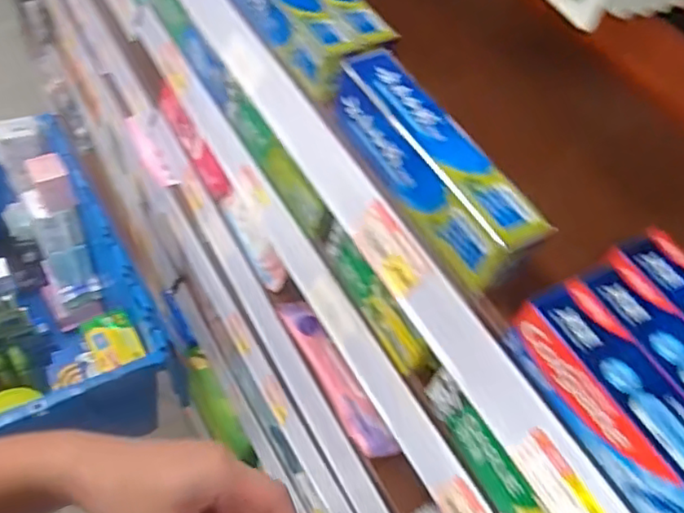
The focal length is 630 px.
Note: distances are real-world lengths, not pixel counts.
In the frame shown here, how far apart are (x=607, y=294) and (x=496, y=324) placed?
0.067m

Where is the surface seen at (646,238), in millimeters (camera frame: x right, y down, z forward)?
(190, -10, 425)

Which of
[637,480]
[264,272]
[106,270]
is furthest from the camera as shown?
[106,270]

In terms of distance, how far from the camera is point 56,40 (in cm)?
208.0

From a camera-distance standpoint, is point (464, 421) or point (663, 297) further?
point (464, 421)

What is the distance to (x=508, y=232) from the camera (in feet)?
1.318

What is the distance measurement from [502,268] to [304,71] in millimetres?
246

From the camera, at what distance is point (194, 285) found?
138.2 cm

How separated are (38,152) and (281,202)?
2.467ft

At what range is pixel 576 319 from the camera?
378 millimetres

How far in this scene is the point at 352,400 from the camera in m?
0.722

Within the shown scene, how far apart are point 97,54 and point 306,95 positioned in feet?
3.463

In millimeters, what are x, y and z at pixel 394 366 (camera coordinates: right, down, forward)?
(46, 100, 571)

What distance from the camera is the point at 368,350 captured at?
1.964 feet

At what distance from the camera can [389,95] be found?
46.9cm

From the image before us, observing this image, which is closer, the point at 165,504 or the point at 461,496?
the point at 165,504

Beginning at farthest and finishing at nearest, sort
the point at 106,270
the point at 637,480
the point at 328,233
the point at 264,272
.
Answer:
the point at 106,270 → the point at 264,272 → the point at 328,233 → the point at 637,480

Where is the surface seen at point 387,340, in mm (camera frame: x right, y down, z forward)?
(40, 78, 579)

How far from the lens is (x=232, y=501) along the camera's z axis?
37.8 cm

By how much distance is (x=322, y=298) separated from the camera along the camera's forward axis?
627 millimetres

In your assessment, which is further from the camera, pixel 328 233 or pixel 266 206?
pixel 266 206

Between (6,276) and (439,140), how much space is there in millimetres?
835

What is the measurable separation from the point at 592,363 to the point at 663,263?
3.82 inches
